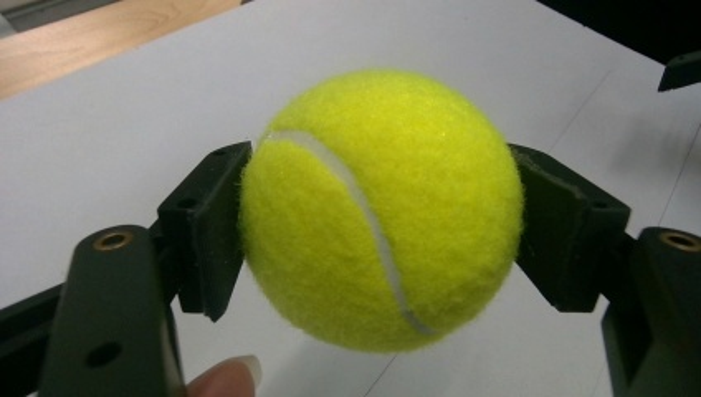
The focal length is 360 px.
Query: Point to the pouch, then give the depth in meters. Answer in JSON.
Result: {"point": null, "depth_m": null}
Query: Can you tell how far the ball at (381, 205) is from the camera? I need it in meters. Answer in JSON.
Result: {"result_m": 0.070}
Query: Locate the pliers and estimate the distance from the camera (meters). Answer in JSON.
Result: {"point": null, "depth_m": null}
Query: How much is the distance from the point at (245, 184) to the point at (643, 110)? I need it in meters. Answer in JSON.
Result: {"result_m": 0.419}
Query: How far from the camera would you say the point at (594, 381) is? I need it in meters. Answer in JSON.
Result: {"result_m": 0.195}
